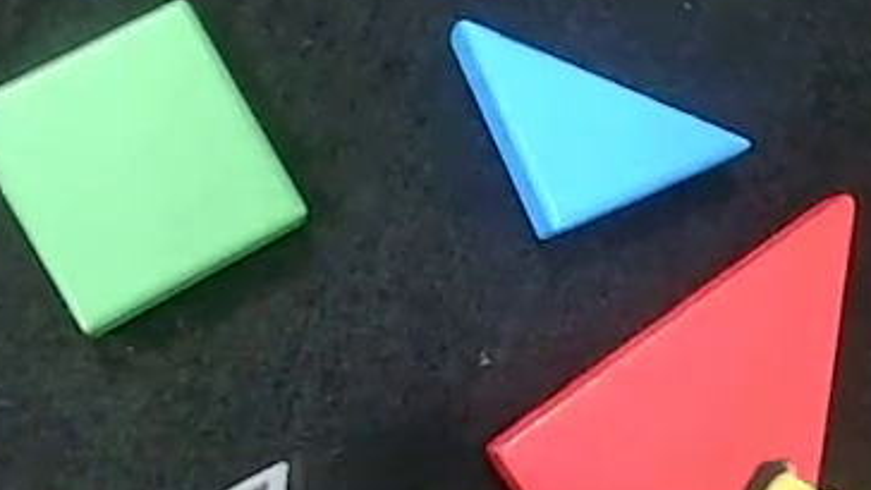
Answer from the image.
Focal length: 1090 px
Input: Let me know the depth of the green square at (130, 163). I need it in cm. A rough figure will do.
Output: around 15 cm
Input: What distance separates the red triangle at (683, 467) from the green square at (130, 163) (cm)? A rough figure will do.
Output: around 9 cm
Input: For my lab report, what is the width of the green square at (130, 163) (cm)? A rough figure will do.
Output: around 3 cm
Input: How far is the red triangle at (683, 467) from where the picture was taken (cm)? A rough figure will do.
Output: around 15 cm
